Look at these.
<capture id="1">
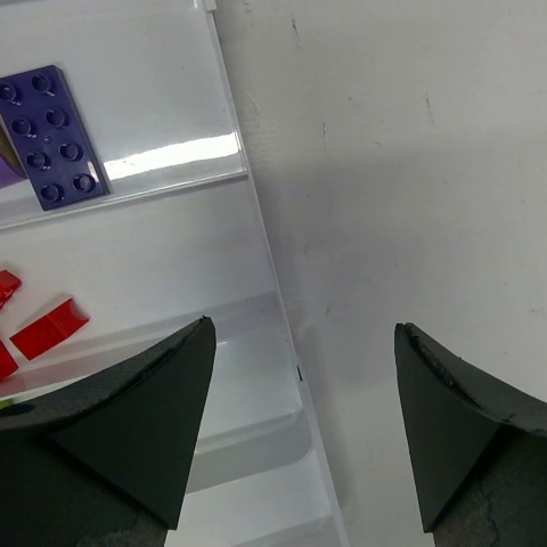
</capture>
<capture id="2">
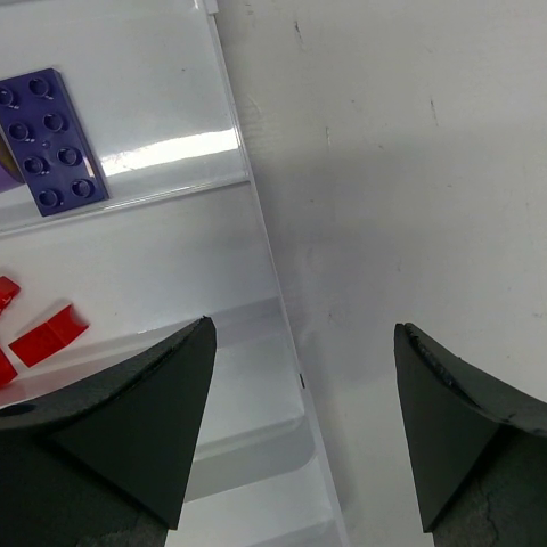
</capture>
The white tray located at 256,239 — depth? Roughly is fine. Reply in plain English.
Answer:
The white tray located at 256,239 sits about 25 cm away.
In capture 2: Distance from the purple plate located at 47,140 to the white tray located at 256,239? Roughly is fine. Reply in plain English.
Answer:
I get 11 cm.
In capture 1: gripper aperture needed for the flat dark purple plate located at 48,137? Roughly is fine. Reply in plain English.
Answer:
It measures about 3 cm.
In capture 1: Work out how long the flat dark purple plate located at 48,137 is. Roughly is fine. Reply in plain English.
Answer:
About 6 cm, I think.
